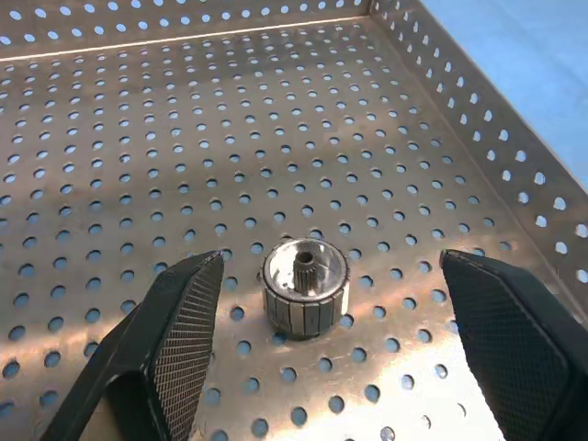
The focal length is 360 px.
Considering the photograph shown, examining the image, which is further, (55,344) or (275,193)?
(275,193)

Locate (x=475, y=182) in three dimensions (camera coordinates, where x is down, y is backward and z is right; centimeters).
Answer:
(-2.4, -24.1, 12.5)

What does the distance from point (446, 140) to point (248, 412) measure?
0.719 ft

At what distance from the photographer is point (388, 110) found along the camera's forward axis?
275 mm

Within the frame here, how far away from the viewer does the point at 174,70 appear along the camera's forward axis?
292 millimetres

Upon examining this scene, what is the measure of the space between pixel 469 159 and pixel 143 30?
284 millimetres

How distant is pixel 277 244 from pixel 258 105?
0.398 feet

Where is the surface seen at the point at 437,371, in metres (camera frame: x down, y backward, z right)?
(0.072, -0.170, 0.071)

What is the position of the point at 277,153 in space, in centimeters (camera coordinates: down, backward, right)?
(-4.4, -24.6, -0.7)

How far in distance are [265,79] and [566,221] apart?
225 mm

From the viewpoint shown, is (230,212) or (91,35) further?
(91,35)

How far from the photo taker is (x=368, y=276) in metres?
0.198

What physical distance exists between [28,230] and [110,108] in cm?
10.7

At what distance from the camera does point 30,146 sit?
243 mm

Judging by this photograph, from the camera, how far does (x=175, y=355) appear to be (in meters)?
0.067

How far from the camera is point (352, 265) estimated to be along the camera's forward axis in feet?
0.659

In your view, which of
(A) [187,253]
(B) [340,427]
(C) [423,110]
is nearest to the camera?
(B) [340,427]

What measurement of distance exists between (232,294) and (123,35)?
0.255 m

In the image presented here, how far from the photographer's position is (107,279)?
193 mm

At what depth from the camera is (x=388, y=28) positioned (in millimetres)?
325

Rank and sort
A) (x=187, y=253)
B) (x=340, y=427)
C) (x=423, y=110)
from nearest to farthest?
(x=340, y=427) → (x=187, y=253) → (x=423, y=110)

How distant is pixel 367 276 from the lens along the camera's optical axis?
7.79 inches

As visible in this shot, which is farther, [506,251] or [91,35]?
[91,35]
